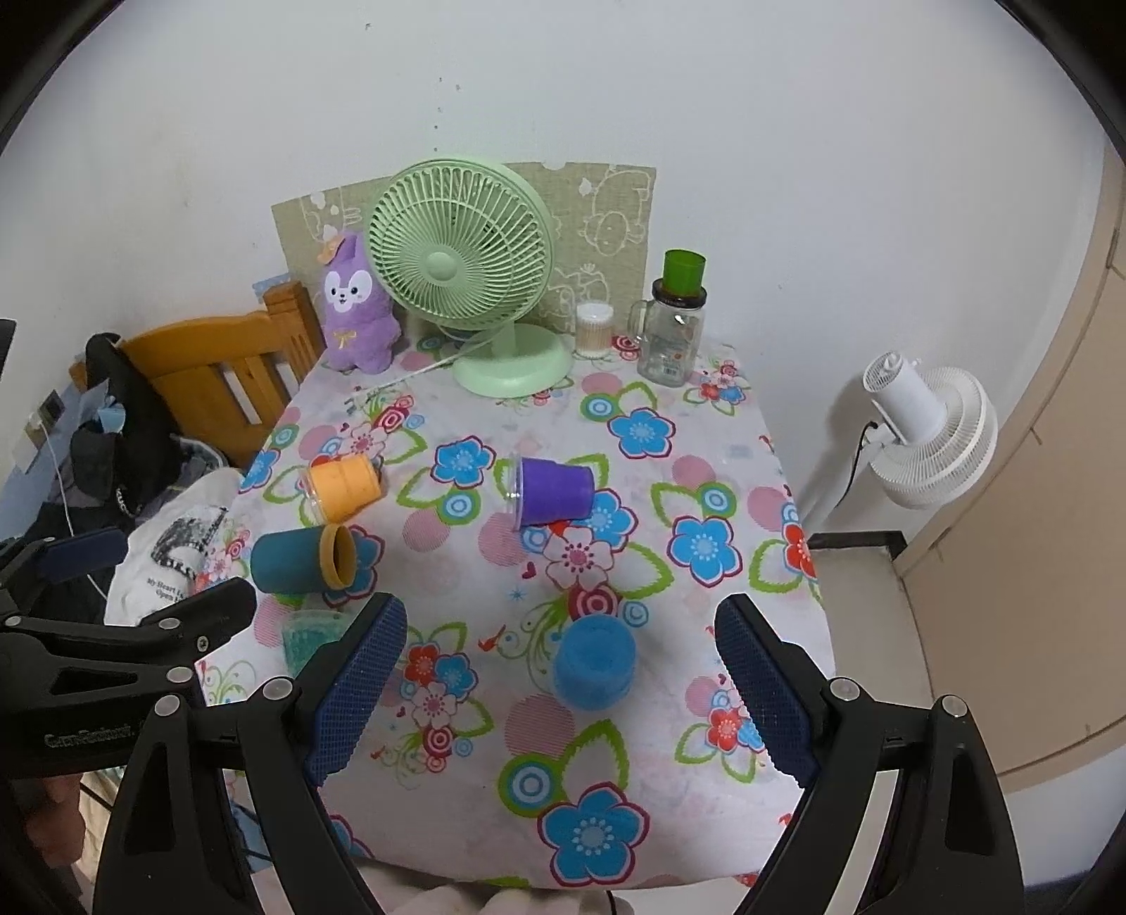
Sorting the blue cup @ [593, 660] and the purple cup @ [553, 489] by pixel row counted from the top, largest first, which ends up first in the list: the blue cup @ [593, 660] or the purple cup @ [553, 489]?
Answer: the blue cup
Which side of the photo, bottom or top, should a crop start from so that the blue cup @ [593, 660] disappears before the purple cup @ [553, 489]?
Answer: bottom
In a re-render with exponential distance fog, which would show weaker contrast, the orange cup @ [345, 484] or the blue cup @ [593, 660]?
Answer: the orange cup
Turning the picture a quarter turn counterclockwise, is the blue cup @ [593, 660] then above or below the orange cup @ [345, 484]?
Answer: above
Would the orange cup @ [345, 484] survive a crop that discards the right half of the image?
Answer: yes
